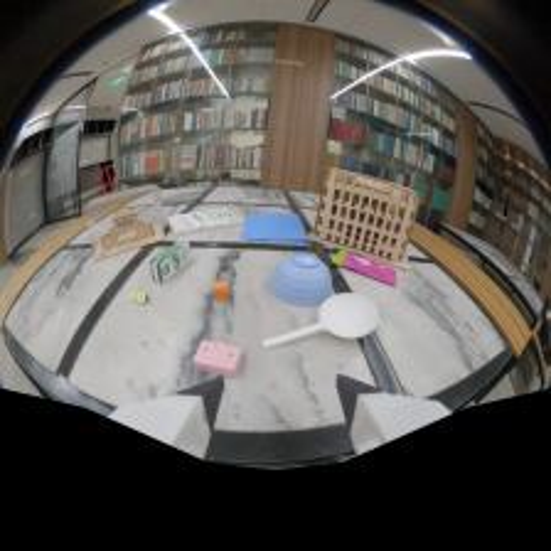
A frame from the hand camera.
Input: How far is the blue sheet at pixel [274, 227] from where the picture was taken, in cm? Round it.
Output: 81 centimeters
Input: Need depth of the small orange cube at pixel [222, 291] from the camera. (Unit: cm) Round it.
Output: 43 centimeters
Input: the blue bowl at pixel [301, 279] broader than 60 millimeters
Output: Yes
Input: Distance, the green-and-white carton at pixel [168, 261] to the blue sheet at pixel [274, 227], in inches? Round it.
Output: 18 inches
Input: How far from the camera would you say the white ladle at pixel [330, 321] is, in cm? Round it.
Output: 39 centimeters
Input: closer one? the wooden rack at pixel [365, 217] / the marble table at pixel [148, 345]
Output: The marble table
